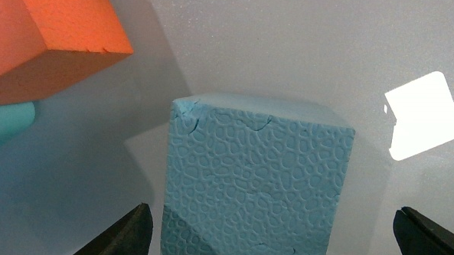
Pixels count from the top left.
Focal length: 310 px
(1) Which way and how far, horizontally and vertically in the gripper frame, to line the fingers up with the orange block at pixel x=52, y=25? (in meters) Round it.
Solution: Shift 0.08 m to the left and 0.05 m up.
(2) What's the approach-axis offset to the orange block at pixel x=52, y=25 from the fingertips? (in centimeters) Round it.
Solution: 4 cm along the approach axis.
